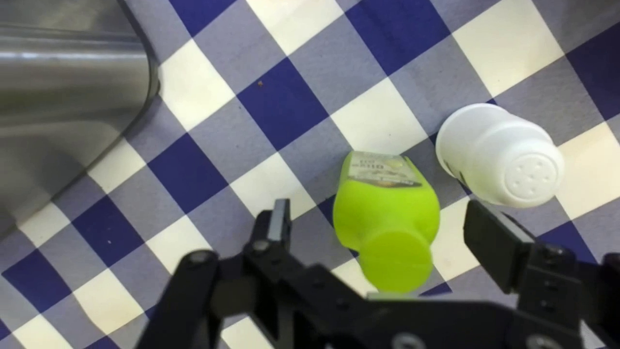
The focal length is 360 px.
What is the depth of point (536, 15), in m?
0.19
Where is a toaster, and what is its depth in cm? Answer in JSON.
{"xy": [72, 97], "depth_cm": 16.6}
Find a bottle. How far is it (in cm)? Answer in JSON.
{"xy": [387, 214], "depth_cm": 12.7}
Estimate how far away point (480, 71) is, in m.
0.20
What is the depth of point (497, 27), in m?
0.19
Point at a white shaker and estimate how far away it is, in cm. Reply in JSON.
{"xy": [501, 155], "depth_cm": 14.6}
